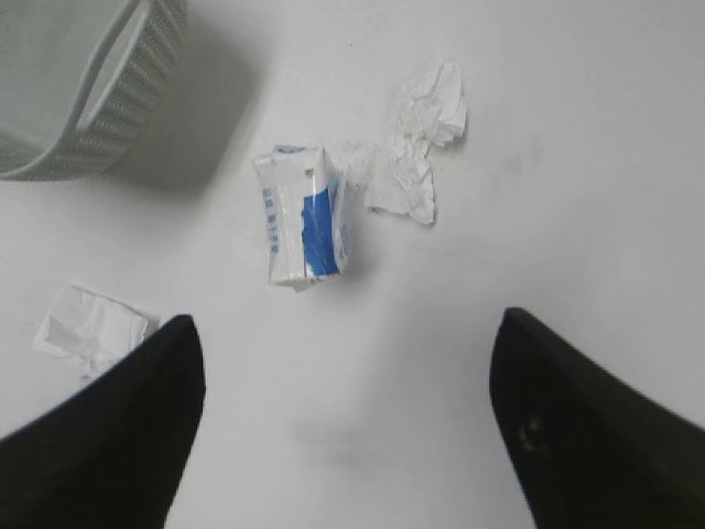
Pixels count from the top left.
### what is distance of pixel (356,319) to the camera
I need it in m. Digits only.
0.365

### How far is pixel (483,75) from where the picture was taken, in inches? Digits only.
14.0

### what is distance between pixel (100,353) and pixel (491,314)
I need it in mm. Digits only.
258

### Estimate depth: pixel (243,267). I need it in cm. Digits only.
36.6

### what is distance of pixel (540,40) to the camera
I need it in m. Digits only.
0.354

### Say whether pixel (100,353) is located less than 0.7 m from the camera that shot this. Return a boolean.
True

